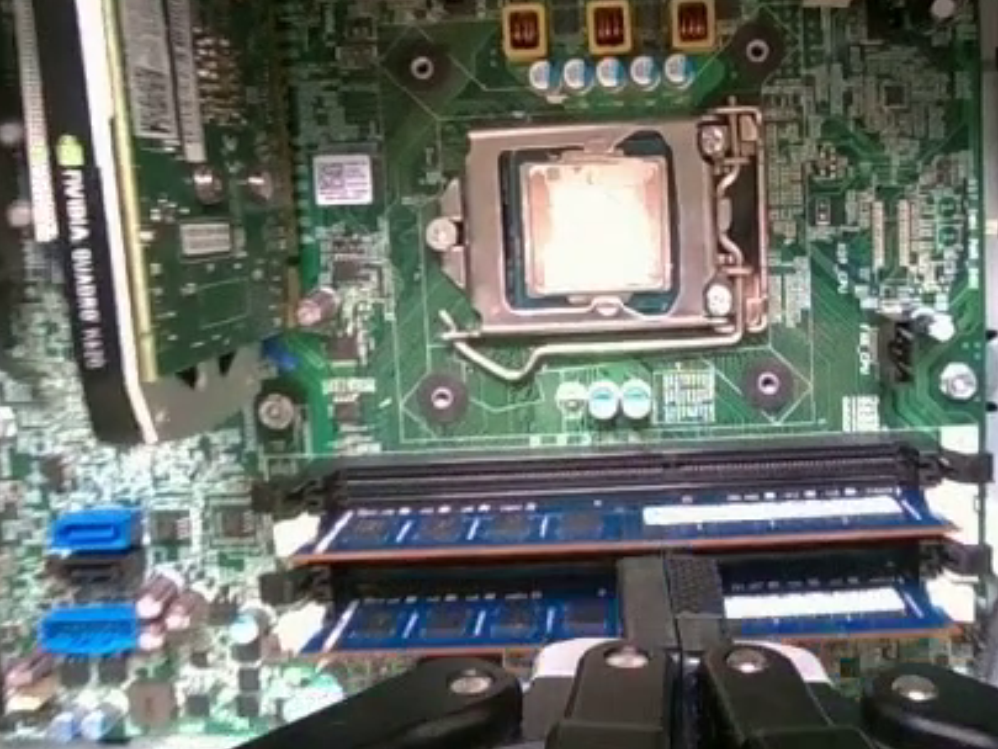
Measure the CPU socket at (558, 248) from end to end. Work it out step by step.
Actual size ≈ 7.3 cm
Opposite edges: (442, 259), (766, 229)
Size in pixels = sqrt((766 - 442)^2 + (259 - 229)^2) = 325 px
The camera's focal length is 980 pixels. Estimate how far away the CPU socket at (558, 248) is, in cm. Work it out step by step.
Depth = focal length * actual size / size in pixels = 980 * 7.3 / 325 = 22.0 cm
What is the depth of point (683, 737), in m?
0.126
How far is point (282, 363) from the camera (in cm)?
22.4
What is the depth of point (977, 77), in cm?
21.8
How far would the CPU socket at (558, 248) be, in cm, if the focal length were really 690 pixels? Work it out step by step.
Depth = focal length * actual size / size in pixels = 690 * 7.3 / 325 = 15.5 cm
